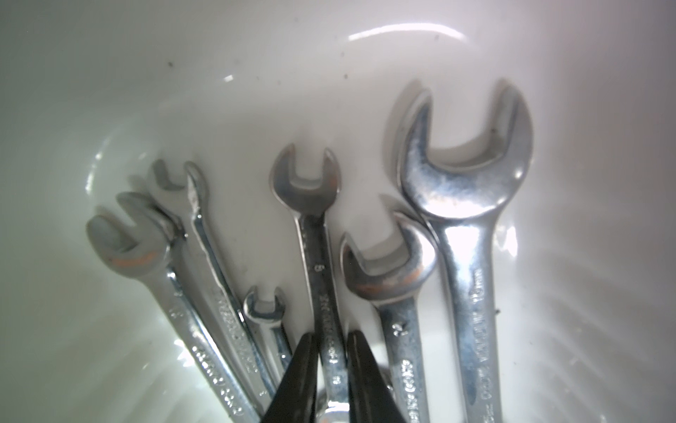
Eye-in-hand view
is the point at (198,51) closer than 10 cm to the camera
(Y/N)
Y

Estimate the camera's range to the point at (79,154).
6.9 cm

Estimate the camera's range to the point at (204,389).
10.5 cm

